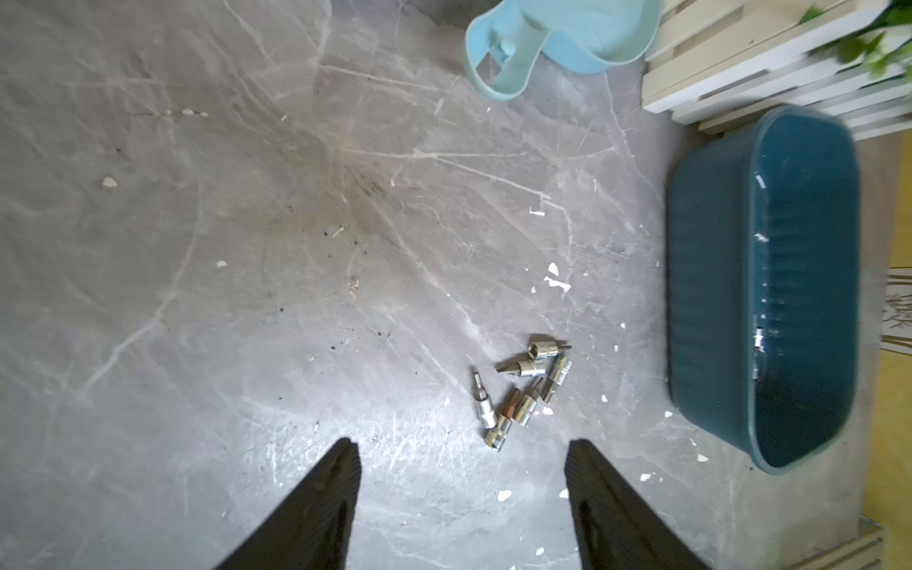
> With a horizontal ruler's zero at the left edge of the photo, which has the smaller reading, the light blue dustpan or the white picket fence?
the light blue dustpan
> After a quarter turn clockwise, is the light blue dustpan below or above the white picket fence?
above
